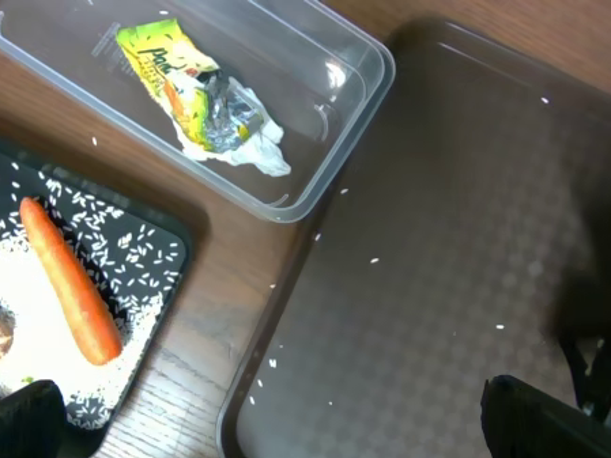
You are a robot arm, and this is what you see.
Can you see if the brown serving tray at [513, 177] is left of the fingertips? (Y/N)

N

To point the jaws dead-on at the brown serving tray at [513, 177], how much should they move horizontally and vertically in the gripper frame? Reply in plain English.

The alignment correction needed for the brown serving tray at [513, 177] in the gripper's own frame is 0.203 m right and 0.040 m down.

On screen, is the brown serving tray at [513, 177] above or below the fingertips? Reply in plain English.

In the photo, the brown serving tray at [513, 177] is above the fingertips.

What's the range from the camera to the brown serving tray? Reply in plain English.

The camera sees the brown serving tray at a depth of 0.373 m.

